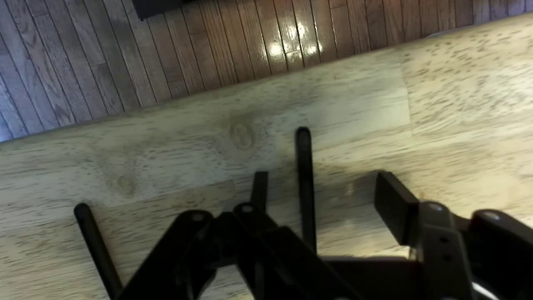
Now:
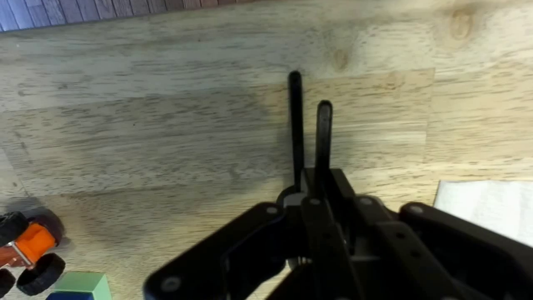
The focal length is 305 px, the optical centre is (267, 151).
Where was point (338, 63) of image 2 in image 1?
[125, 189]
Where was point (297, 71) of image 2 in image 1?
[83, 203]
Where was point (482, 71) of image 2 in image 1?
[284, 176]
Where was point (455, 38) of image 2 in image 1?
[241, 149]
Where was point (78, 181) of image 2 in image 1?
out of view
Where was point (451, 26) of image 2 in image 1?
[232, 138]
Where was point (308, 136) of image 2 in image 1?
[119, 266]
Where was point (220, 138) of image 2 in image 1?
[21, 282]
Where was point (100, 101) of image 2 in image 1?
out of view
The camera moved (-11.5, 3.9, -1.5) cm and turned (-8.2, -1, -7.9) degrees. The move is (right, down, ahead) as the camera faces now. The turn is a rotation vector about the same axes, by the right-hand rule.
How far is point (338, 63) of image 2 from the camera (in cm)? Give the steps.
Match in image 1: (125, 189)
Lens distortion: small
With the camera's turn undone = (125, 189) rotated by (8.2, 1, 7.9) degrees = (131, 126)
Shift in x = 131 - 338 = -207 px
Pixels from centre = 131 - 267 = -136 px
Depth = (focal length · move right - pixels from centre · move ahead) / shift = (305 · (-11.5) - (-136) · (-1.5)) / (-207) = (-3507.5 - 204) / (-207) = -3711.5 / (-207) = 17.9 cm
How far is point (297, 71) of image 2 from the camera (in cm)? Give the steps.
Match in image 1: (83, 203)
Lens distortion: small
With the camera's turn undone = (83, 203) rotated by (8.2, 1, 7.9) degrees = (89, 134)
Shift in x = 89 - 297 = -208 px
Pixels from centre = 89 - 267 = -178 px
Depth = (focal length · move right - pixels from centre · move ahead) / shift = (305 · (-11.5) - (-178) · (-1.5)) / (-208) = (-3507.5 - 267) / (-208) = -3774.5 / (-208) = 18.1 cm
